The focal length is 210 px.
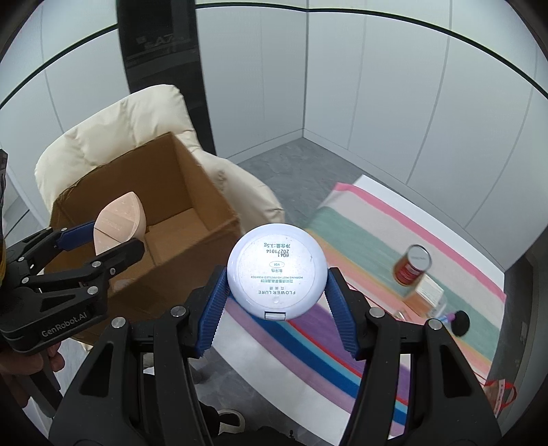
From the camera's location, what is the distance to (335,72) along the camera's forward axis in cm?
106.5

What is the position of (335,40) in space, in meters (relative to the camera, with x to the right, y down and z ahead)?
(0.366, -1.061, 0.906)

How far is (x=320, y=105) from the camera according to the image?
51.83 inches

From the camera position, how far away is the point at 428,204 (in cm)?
102.3

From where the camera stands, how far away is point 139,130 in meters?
0.475

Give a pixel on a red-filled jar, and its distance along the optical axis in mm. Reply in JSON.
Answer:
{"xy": [411, 265], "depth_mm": 298}

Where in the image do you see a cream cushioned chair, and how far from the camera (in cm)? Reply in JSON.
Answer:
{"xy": [137, 130], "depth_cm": 47.3}

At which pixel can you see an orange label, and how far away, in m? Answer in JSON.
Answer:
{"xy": [427, 295], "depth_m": 0.263}

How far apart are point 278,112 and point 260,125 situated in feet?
0.549

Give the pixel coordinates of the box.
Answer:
(191, 178)

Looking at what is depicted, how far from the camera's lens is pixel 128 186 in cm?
35.9

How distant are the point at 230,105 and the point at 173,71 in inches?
15.89

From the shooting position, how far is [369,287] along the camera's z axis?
336 mm

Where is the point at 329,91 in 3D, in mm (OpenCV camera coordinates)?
(362, -823, 1189)

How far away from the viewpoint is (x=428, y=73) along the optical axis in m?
0.636

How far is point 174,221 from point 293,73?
4.097 feet

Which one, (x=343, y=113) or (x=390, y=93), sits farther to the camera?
(x=343, y=113)

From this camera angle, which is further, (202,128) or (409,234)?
(202,128)

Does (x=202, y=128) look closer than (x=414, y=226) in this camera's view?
No

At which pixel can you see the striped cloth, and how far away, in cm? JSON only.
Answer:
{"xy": [359, 240], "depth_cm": 40.4}

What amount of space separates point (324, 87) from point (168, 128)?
1124 millimetres

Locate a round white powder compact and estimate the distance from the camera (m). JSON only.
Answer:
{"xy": [275, 271], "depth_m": 0.109}

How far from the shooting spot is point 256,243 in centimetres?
11.6
